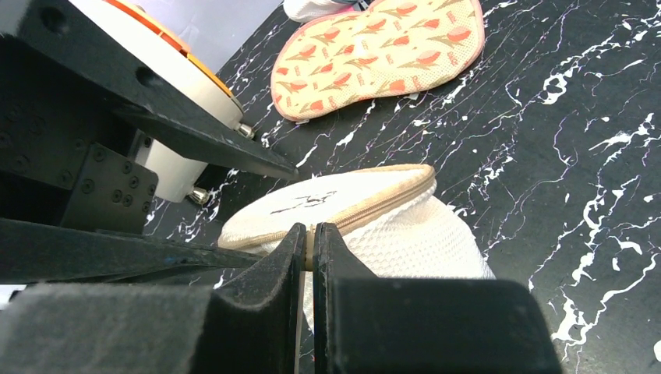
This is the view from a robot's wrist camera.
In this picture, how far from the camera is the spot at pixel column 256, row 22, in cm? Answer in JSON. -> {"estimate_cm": 70.9}
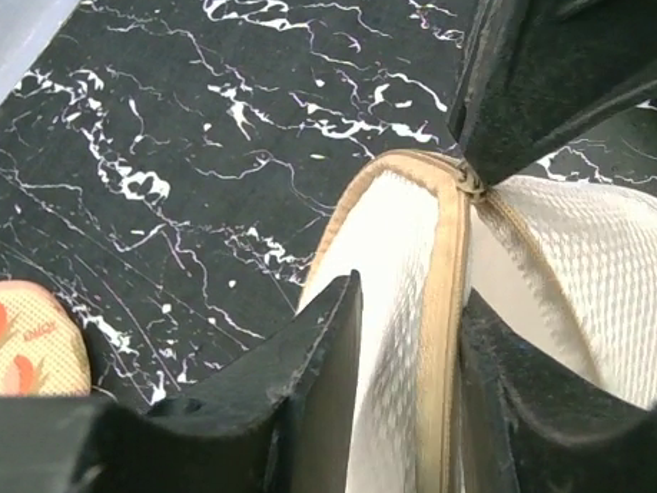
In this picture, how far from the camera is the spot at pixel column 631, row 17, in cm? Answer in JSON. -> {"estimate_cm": 10.7}
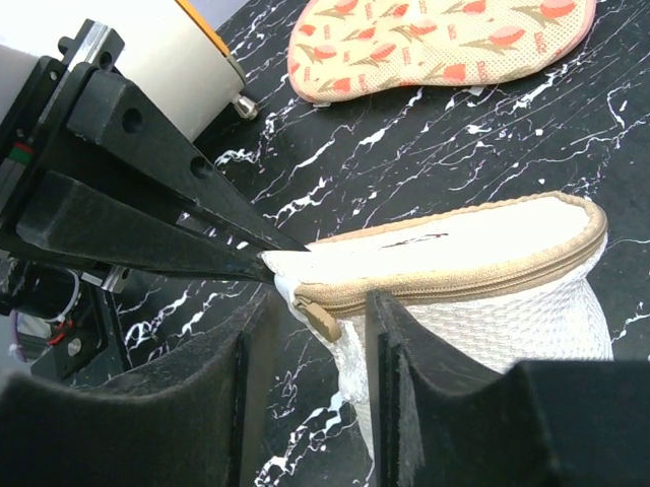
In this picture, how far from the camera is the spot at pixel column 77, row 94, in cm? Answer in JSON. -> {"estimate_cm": 13.4}
